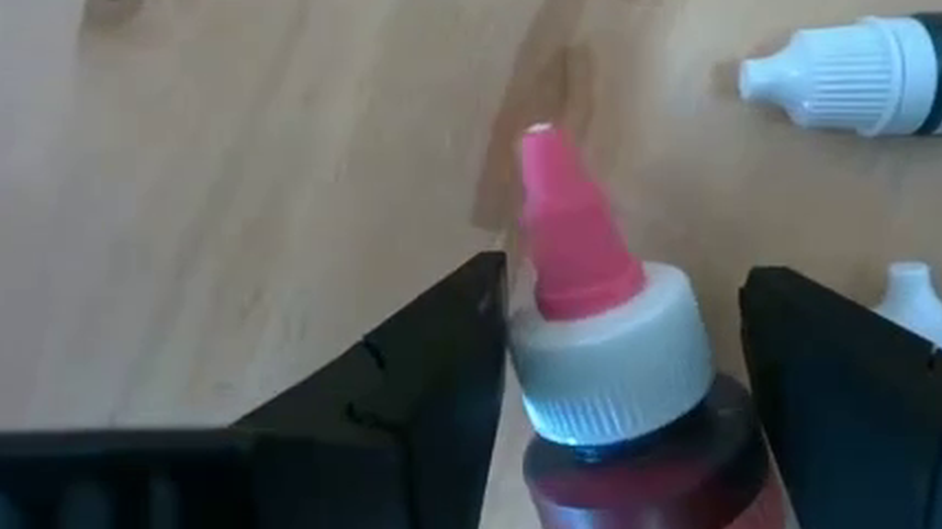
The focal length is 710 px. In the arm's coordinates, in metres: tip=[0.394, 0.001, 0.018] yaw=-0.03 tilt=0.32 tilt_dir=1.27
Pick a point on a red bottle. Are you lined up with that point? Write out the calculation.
Red bottle: pixel (613, 387)
Spot straight below the gripper: (629, 287)
Error right in the image ≈ -0.005 m
Error up in the image ≈ -0.008 m
Image right, in the arm's axes = (cos(yaw), sin(yaw)) = (cos(-0.03), sin(-0.03)) = (1.000, -0.030)
Image up, in the arm's axes = (-sin(yaw), cos(yaw)) = (0.030, 1.000)
Move = error right · image right + error up · image up = -0.005 · (1.000, -0.030) + (-0.008) · (0.030, 1.000) = (-0.005, -0.008) m
Target = tip + move = (0.394, 0.001) + (-0.005, -0.008) = (0.389, -0.007) m
Length of the move = √((-0.005)² + (-0.008)²) = 0.009 m
Lined up (within 0.02 m)? 0.009 < 0.02, so yes
